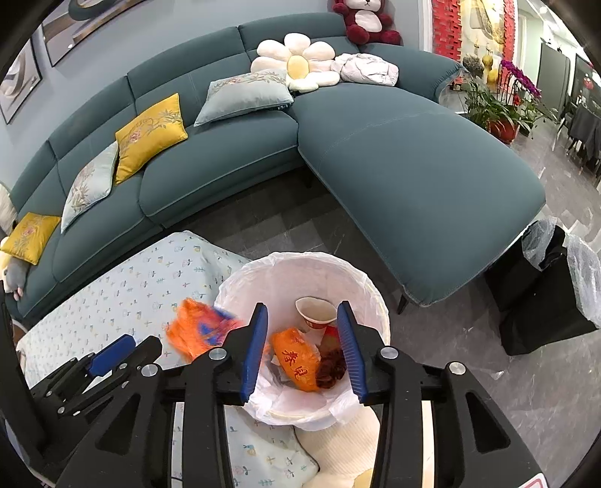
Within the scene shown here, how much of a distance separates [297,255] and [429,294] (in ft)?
0.987

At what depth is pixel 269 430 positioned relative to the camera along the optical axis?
283 mm

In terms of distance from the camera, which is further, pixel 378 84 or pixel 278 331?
pixel 378 84

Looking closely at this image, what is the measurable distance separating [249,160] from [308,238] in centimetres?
39.9

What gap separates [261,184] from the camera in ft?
3.967

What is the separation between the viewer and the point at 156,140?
2.586ft

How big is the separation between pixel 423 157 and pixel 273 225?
0.694 meters

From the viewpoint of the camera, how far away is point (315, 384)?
39.9 cm

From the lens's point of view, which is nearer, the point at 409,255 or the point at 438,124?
the point at 409,255

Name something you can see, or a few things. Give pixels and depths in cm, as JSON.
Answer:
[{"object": "flower-print cloth", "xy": [150, 285], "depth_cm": 41.2}, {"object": "dark red scrunchie", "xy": [331, 366], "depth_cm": 40.2}, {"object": "trash bin", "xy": [375, 296], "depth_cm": 31.0}]

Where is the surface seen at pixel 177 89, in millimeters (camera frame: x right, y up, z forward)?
(-690, 903, 916)

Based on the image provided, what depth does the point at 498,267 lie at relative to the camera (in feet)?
2.109

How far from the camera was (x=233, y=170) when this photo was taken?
822 millimetres

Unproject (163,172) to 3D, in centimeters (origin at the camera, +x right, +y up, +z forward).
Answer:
(-54.7, 32.0, 76.7)

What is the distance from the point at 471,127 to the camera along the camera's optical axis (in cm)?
63.2

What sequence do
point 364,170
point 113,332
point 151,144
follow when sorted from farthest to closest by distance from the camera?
point 151,144 → point 364,170 → point 113,332

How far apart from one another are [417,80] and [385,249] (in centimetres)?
107.6

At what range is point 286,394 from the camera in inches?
12.92
